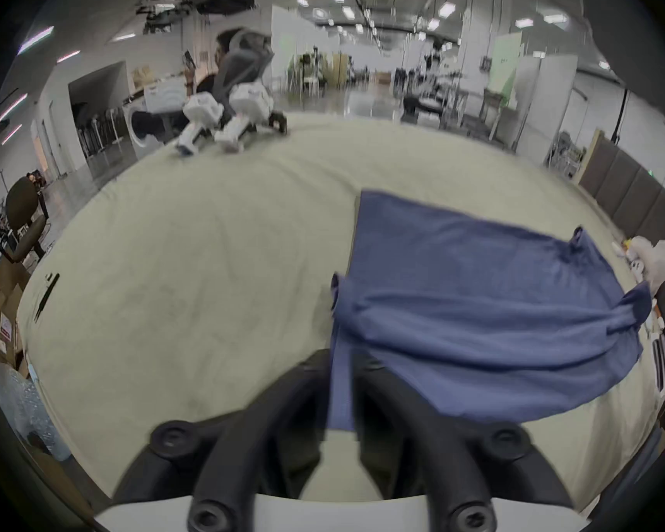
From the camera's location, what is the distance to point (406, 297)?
0.182 metres

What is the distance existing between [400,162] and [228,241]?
1.160 feet

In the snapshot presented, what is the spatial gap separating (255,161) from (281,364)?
37.7cm

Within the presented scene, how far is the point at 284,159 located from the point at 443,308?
372 mm

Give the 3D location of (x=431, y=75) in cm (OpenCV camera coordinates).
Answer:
(157.2, -307.4, 239.3)

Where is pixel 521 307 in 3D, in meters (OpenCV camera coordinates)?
(0.199, 0.047, 0.173)

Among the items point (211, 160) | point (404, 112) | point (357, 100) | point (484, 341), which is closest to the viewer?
point (484, 341)

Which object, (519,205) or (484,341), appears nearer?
(484,341)

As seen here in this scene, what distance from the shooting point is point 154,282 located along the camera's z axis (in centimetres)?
18.7

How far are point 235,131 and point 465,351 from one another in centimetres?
59.8

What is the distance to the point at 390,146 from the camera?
462 mm

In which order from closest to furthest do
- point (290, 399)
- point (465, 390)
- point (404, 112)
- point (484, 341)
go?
1. point (290, 399)
2. point (465, 390)
3. point (484, 341)
4. point (404, 112)

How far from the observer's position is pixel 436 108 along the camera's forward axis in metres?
2.636

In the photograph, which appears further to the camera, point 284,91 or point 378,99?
point 284,91

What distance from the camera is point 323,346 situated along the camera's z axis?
158mm

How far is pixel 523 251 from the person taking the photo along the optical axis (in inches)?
9.11

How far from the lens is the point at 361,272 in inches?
8.06

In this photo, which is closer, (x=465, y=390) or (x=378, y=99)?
(x=465, y=390)

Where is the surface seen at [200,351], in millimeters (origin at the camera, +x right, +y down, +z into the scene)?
(-105, 69, 148)

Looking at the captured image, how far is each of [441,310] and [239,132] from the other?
56.0 cm

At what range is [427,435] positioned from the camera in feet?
0.152

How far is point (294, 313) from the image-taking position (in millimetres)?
176

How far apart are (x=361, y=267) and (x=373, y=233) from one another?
0.053m
